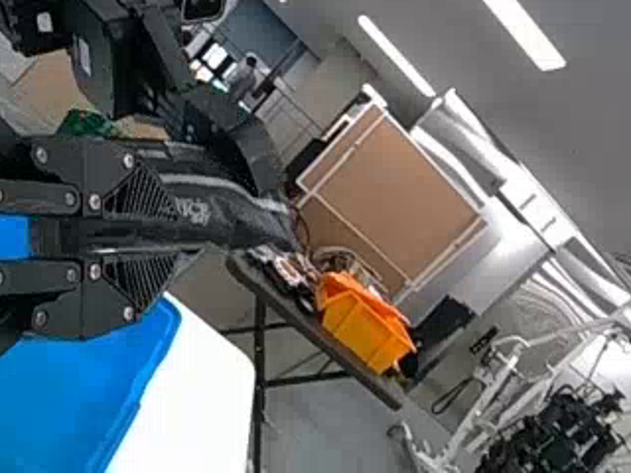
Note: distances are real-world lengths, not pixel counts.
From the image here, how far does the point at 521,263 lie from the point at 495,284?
36.0 cm

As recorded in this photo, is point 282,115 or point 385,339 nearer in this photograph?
point 385,339

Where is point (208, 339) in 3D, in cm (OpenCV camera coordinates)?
(-19.1, 18.5, 76.2)

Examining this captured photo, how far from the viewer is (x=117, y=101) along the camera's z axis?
291mm

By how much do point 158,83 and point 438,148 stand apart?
4.657m

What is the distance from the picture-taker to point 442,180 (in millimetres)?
3461

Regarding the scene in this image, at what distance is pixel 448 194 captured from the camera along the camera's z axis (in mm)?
3490

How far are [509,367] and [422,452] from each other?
0.897m

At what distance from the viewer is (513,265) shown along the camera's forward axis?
4.716 metres

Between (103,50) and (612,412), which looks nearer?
(103,50)

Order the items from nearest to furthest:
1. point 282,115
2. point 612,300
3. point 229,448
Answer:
1. point 229,448
2. point 612,300
3. point 282,115

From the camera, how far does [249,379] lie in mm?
760

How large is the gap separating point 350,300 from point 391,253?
2220mm

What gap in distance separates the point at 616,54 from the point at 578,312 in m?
3.404

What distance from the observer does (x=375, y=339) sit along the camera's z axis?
1.436 meters

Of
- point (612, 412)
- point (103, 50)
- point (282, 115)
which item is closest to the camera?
point (103, 50)

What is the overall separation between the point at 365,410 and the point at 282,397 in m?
1.002

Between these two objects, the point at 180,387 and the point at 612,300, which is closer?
the point at 180,387

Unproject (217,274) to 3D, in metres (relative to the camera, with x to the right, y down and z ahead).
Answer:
(-0.609, 0.240, 2.675)

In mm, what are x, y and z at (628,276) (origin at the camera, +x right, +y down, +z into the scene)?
(3379, 438, 4600)

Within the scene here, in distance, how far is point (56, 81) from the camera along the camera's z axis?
272.1 centimetres

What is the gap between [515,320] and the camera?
4.765 m

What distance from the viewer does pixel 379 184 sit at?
342.3 centimetres
